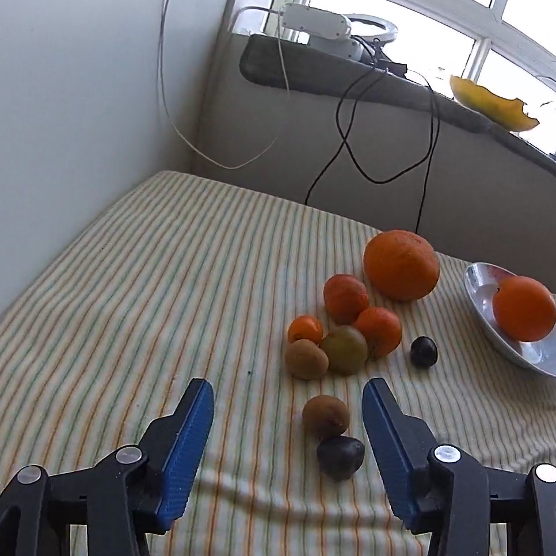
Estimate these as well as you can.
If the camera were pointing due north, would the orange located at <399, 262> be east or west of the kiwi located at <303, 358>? East
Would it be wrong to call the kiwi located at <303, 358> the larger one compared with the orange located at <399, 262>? Yes
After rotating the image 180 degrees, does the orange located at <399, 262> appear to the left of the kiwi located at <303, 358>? Yes
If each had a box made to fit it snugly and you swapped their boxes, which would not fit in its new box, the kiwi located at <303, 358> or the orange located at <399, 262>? The orange
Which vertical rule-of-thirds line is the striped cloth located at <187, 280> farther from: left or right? Right
